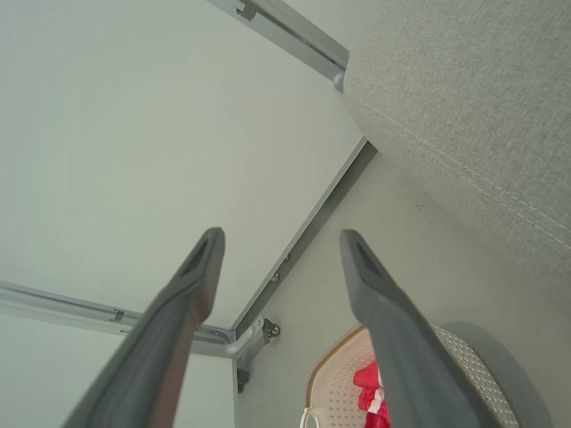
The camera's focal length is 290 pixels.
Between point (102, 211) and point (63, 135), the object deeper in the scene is point (102, 211).
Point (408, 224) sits 0.67 m from the camera.
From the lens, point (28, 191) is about 0.71 m away.
